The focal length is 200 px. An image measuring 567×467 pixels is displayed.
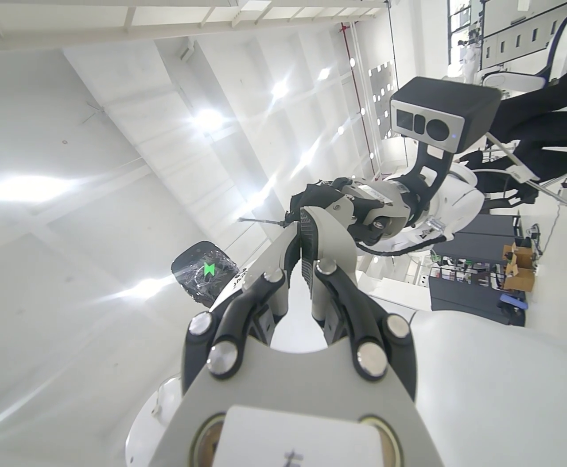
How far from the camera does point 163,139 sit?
4.439 metres

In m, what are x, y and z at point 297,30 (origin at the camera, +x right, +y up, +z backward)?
(-0.092, 5.372, -5.625)

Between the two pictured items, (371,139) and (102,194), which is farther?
(371,139)

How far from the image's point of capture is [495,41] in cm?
229.9

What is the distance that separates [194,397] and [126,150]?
5848mm

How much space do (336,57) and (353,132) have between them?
7.911 ft

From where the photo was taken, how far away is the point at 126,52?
395.5 centimetres

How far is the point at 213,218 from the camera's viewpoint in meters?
5.410

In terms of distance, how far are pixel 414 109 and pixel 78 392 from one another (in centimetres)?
681.7

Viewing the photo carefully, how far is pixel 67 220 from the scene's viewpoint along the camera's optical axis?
12.701 ft

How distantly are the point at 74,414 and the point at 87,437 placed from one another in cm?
64.4

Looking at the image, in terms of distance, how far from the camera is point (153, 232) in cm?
455.1

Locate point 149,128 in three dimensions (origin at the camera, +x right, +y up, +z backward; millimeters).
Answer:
(-3288, 1951, -4289)

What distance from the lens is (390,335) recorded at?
0.218 feet

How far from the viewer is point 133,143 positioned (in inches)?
165.61

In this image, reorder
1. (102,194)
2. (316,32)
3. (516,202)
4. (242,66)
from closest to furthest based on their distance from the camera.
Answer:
1. (516,202)
2. (102,194)
3. (242,66)
4. (316,32)

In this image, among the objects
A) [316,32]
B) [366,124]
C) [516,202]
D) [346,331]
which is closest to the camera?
[346,331]

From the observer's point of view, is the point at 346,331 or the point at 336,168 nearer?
the point at 346,331

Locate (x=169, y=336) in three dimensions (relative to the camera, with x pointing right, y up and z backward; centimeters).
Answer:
(-310.1, -280.9, -467.6)

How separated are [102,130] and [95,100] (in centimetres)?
60.3

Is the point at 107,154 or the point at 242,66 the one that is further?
the point at 242,66

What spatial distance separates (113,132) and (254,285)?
5957 millimetres

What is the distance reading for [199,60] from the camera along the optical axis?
4802 mm
